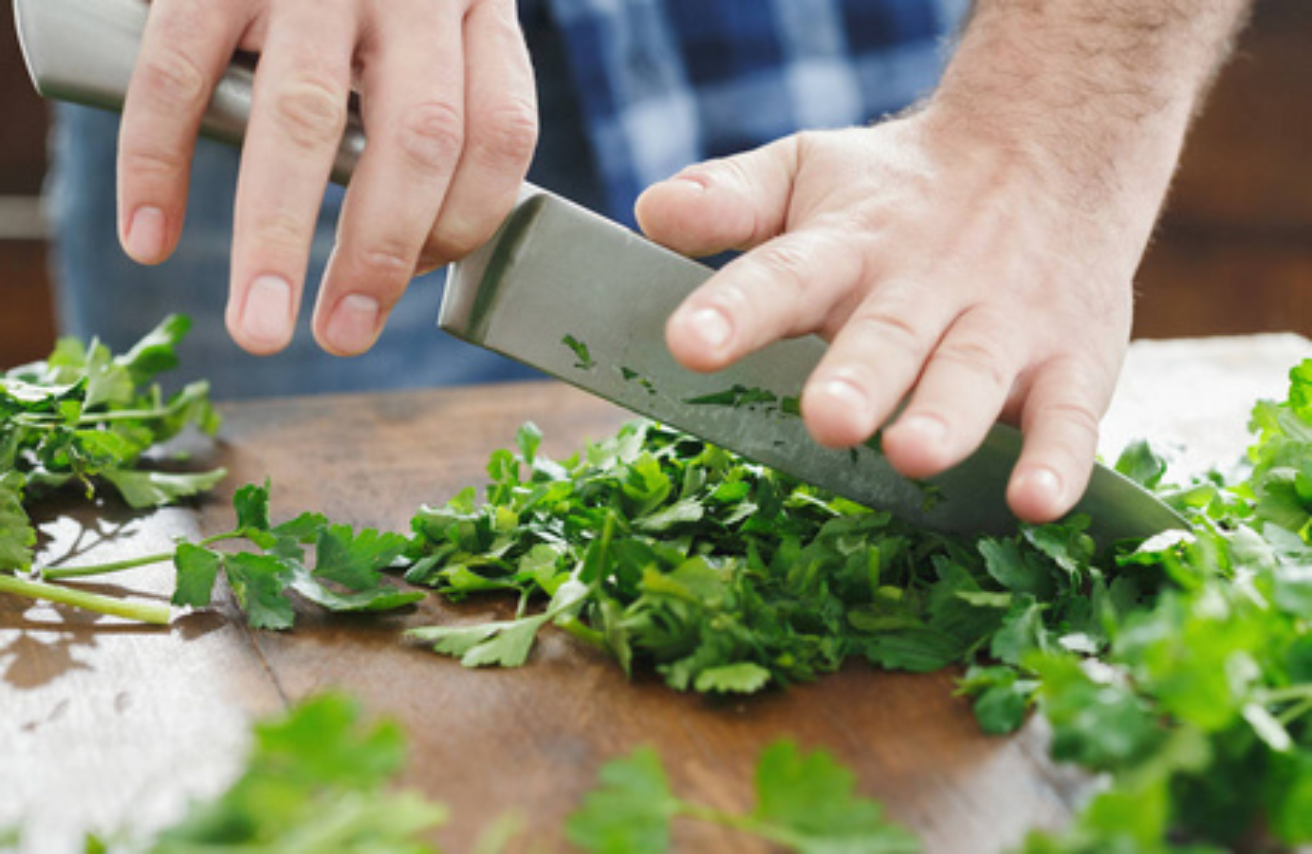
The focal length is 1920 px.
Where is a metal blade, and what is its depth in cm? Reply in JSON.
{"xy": [741, 408], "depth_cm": 47.4}
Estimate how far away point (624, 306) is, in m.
0.471
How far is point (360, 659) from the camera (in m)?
0.439
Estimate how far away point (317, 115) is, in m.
0.440
